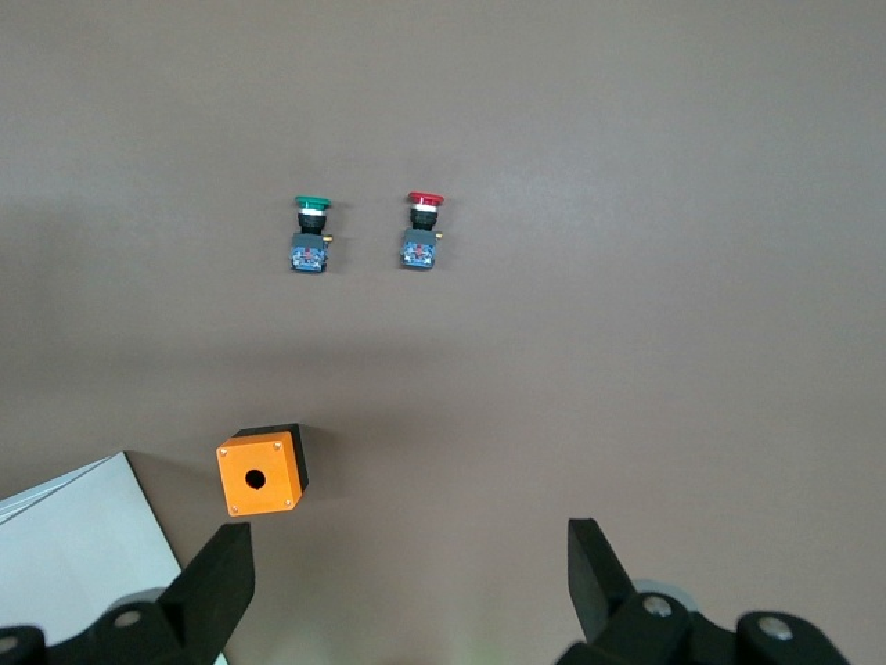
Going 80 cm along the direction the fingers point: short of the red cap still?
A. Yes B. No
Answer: B
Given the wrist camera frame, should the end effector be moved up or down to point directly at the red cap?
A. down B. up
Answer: B
